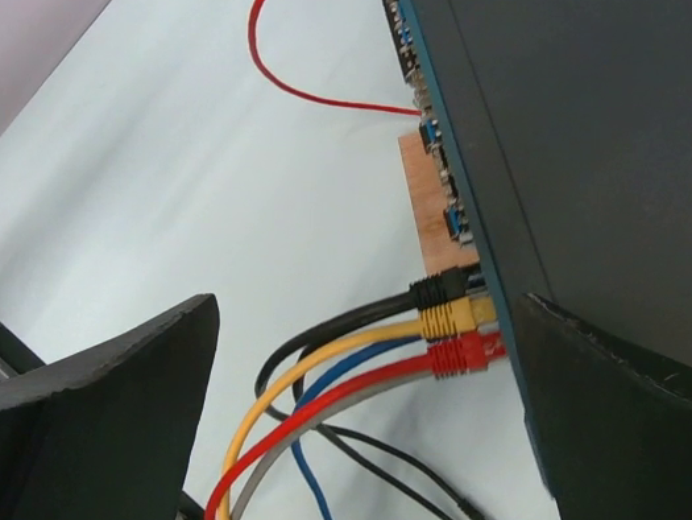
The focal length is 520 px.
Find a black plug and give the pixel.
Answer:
[443,288]

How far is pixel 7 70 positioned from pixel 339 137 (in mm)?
536

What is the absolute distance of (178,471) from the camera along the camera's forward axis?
0.12m

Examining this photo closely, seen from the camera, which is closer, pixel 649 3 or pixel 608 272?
pixel 608 272

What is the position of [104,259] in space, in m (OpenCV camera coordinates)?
(-0.299, -0.001, 0.647)

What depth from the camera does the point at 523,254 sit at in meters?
0.19

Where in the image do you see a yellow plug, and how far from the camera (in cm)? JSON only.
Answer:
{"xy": [458, 318], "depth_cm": 20.7}

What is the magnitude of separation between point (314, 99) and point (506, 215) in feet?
1.62

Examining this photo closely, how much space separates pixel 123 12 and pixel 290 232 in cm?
53.5

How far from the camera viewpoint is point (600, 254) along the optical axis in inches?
7.28

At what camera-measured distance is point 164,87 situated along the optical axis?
739 millimetres

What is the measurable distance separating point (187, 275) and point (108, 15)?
523 millimetres

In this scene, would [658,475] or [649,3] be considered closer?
[658,475]

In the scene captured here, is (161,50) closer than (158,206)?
No

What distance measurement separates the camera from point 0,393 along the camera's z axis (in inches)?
3.15

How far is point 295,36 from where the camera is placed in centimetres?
70.8

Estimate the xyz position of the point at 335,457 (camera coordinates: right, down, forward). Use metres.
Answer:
(-0.010, 0.184, 0.482)

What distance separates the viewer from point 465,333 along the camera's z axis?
0.20 m

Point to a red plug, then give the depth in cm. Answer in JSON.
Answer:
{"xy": [464, 354], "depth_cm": 20.3}

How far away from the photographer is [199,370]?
5.19 inches
